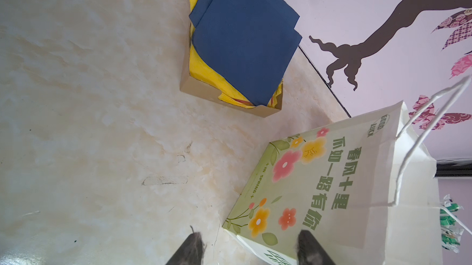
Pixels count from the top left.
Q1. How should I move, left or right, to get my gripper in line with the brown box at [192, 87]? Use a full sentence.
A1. Relative to my fingers, the brown box is on my left.

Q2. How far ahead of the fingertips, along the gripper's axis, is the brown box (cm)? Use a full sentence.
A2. Counting only the direction the gripper points, the brown box is ahead of the jaw tips by 26.1 cm.

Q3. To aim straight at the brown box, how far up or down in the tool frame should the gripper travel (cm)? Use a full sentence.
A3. From the hand camera's perspective, the brown box is offset from the gripper centerline by 2.5 cm up.

